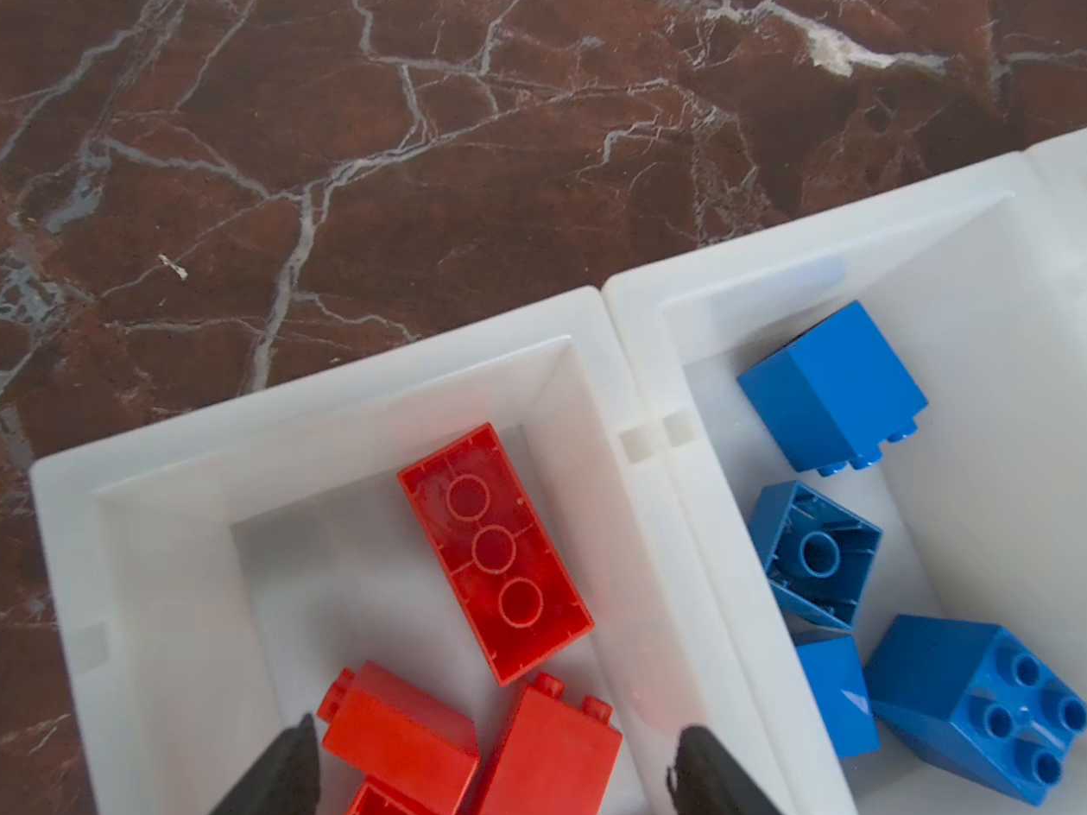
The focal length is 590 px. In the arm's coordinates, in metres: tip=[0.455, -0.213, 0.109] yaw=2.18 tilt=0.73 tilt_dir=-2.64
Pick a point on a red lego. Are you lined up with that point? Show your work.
Red lego: pixel (513, 588)
Going straight down, the gripper lands at: (462, 680)
Gap right in the image ≈ 0.013 m
Gap up in the image ≈ 0.026 m
Image right, in the arm's axes = (cos(yaw), sin(yaw)) = (cos(2.18), sin(2.18)) = (-0.572, 0.820)
Image up, in the arm's axes = (-sin(yaw), cos(yaw)) = (-0.820, -0.572)
Move = gap right · image right + gap up · image up = 0.013 · (-0.572, 0.820) + 0.026 · (-0.820, -0.572) = (-0.029, -0.004) m
New position = tip + move = (0.455, -0.213) + (-0.029, -0.004) = (0.426, -0.217) m
Length of the move = √((-0.029)² + (-0.004)²) = 0.029 m
Lined up (within 0.02 m)? 0.029 ≥ 0.02, so no
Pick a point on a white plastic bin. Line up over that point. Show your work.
White plastic bin: pixel (1043, 533)
Going straight down, the gripper lands at: (462, 680)
Gap right in the image ≈ 0.155 m
Gap up in the image ≈ 0.038 m
Image right, in the arm's axes = (cos(yaw), sin(yaw)) = (cos(2.18), sin(2.18)) = (-0.572, 0.820)
Image up, in the arm's axes = (-sin(yaw), cos(yaw)) = (-0.820, -0.572)
Move = gap right · image right + gap up · image up = 0.155 · (-0.572, 0.820) + 0.038 · (-0.820, -0.572) = (-0.120, 0.105) m
New position = tip + move = (0.455, -0.213) + (-0.120, 0.105) = (0.335, -0.108) m
Length of the move = √((-0.120)² + 0.105²) = 0.159 m
Lined up before the move (within 0.02 m)? 0.159 ≥ 0.02, so no
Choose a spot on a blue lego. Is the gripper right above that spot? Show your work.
Blue lego: pixel (836, 397)
Going straight down, the gripper lands at: (462, 680)
Gap right in the image ≈ 0.113 m
Gap up in the image ≈ 0.078 m
Image right, in the arm's axes = (cos(yaw), sin(yaw)) = (cos(2.18), sin(2.18)) = (-0.572, 0.820)
Image up, in the arm's axes = (-sin(yaw), cos(yaw)) = (-0.820, -0.572)
Move = gap right · image right + gap up · image up = 0.113 · (-0.572, 0.820) + 0.078 · (-0.820, -0.572) = (-0.129, 0.048) m
New position = tip + move = (0.455, -0.213) + (-0.129, 0.048) = (0.326, -0.165) m
Length of the move = √((-0.129)² + 0.048²) = 0.138 m
Lined up (within 0.02 m)? 0.138 ≥ 0.02, so no
